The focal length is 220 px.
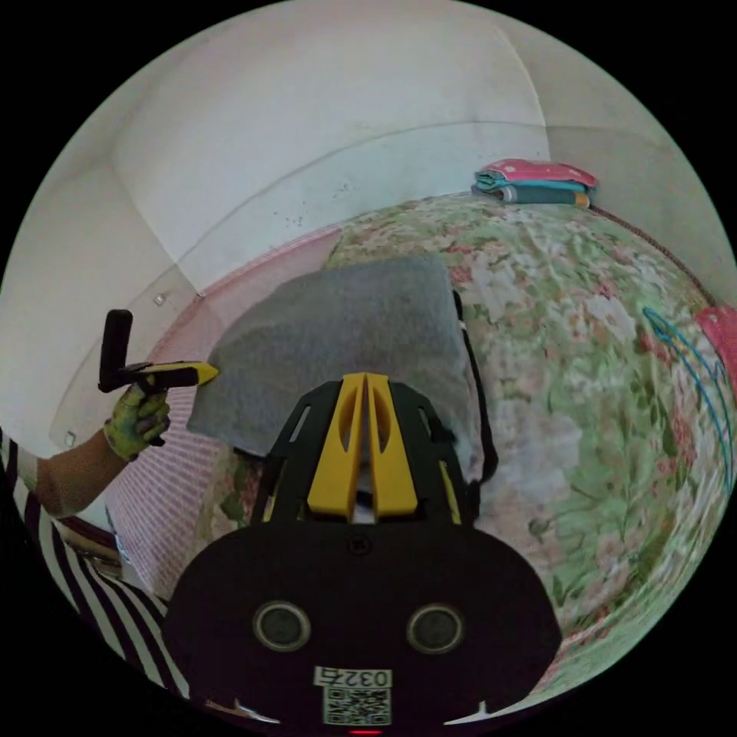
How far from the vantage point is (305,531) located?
4.6 cm

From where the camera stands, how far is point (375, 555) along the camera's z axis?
1.64 inches
